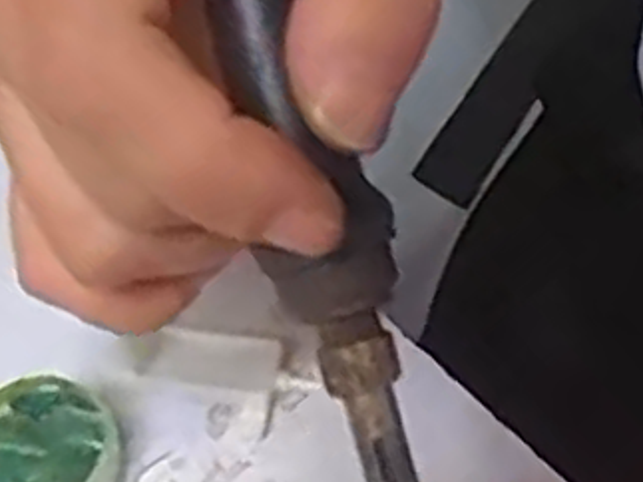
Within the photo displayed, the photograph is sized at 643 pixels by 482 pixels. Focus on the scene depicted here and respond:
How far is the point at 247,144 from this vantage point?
0.172 meters

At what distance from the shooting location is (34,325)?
0.312 metres

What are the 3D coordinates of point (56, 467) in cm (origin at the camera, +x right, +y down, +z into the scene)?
(-5.7, 4.9, 26.5)

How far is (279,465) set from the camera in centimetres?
28.4

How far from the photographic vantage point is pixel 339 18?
0.587ft

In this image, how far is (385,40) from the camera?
7.07 inches

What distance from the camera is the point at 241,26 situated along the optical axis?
0.621 ft

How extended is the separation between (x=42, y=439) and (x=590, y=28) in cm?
23.6

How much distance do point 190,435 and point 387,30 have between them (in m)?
0.139

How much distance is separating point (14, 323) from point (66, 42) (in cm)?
15.5

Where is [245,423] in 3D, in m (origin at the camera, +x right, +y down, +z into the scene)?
(-0.018, 0.043, 0.288)

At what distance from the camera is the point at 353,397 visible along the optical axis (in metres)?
0.192

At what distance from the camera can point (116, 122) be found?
169 millimetres

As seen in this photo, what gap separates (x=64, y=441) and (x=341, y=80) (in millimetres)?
128

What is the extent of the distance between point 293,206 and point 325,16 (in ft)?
0.097

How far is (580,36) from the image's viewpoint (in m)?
0.406

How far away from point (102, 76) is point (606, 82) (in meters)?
0.263

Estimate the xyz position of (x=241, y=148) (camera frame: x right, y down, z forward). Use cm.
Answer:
(-1.1, -1.3, 17.1)
